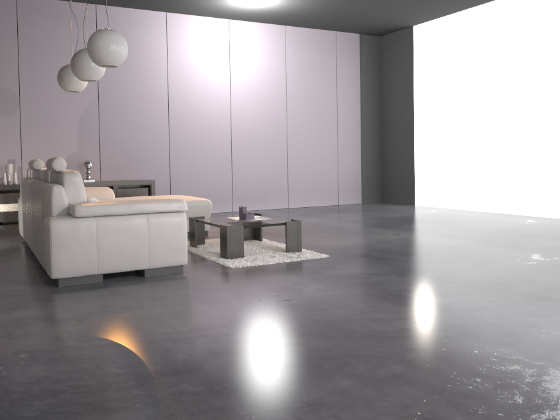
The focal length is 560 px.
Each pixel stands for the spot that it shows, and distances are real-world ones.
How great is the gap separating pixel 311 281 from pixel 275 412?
195 cm

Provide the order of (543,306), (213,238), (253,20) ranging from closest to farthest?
1. (543,306)
2. (213,238)
3. (253,20)

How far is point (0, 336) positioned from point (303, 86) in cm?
733

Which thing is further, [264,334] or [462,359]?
[264,334]

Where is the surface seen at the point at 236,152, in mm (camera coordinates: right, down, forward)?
(-690, -911, 8817)

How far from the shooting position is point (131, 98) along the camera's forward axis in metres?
7.98

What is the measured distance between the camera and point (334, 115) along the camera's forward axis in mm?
9648

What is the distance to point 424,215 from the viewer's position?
7925mm

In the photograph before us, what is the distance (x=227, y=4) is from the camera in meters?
7.78

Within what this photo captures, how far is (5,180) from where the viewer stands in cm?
705

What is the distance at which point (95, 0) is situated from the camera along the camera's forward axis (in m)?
7.48

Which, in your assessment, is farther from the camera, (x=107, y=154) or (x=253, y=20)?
(x=253, y=20)

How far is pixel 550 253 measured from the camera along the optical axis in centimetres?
470

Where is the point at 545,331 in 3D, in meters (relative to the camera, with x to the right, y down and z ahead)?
(1.22, 0.56, 2.64)

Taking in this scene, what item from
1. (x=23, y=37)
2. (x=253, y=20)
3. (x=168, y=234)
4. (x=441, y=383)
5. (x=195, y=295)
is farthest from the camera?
(x=253, y=20)

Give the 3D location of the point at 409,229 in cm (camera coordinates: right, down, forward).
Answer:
(146, 22, 636)

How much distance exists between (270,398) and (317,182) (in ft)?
25.3

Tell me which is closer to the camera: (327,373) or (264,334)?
(327,373)

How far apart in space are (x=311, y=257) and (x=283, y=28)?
5.55 metres

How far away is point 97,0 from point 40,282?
4.92m

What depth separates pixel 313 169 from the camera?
31.2 ft

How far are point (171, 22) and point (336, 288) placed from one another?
19.6ft

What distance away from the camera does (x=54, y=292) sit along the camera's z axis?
3.60 metres
